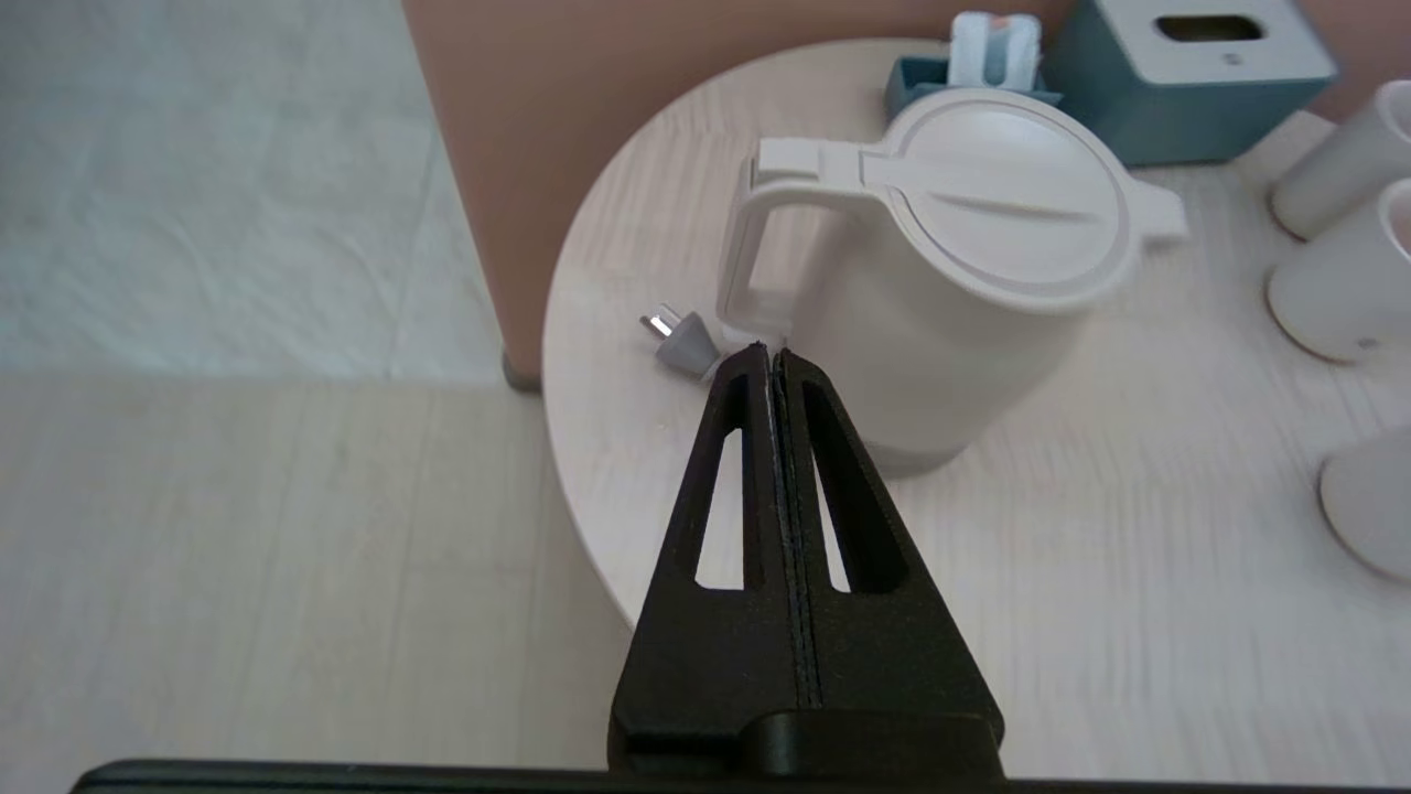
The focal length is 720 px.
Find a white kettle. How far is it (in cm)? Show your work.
Position in the image: (997, 222)
Edge pixels: (831, 141), (1057, 365)
Span in pixels = sqrt((1057 - 831)^2 + (365 - 141)^2) = 318 px
True span: about 14.6 cm
Depth = focal length * true span / span in pixels = 720 * 14.6 / 318 = 33.1 cm
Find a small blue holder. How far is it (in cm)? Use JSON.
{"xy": [918, 73], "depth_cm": 55.9}
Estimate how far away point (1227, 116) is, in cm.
54.1
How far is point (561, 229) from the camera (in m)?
0.878
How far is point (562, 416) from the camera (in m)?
0.434
